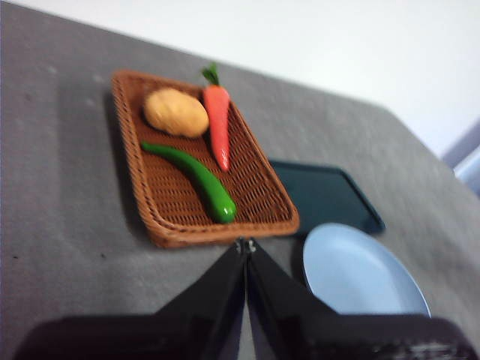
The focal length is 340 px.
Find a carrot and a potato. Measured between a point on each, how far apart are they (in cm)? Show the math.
Carrot: at (215, 95), depth ≈ 51.1 cm
Potato: at (174, 112), depth ≈ 46.3 cm
Difference across the image ≈ 6.2 cm
Depth difference = 51.1 − 46.3 = 4.8 cm
Total distance = √(difference across the image² + depth difference²) = √(6.2² + 4.8²) = 7.8 cm
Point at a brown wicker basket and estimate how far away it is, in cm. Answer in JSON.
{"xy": [162, 202], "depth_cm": 40.1}
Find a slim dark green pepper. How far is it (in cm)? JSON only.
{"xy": [220, 206], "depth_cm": 39.5}
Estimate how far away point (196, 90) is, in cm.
51.9
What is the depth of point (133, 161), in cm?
35.7
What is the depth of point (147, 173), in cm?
42.4
